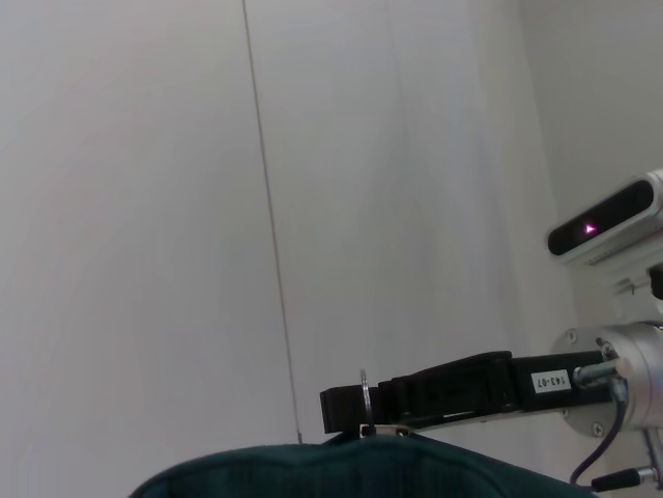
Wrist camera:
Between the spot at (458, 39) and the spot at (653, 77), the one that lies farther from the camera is the spot at (653, 77).
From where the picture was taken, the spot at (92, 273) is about 0.487 m away.
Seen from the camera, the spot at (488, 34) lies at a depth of 1.365 m.
